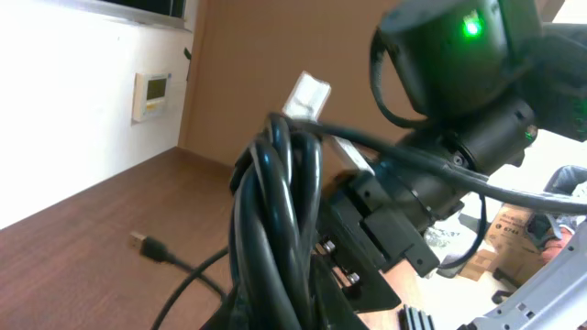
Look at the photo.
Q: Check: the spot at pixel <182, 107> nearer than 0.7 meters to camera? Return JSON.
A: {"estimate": false}
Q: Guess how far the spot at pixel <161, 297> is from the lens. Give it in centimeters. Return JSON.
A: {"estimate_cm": 48.9}
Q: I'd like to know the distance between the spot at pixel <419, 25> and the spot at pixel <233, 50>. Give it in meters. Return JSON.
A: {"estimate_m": 0.833}
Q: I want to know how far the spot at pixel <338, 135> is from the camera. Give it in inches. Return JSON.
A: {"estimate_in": 6.6}
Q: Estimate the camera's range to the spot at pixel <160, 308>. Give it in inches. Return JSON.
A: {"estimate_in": 18.6}
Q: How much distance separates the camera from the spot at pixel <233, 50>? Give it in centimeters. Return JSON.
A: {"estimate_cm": 89.5}
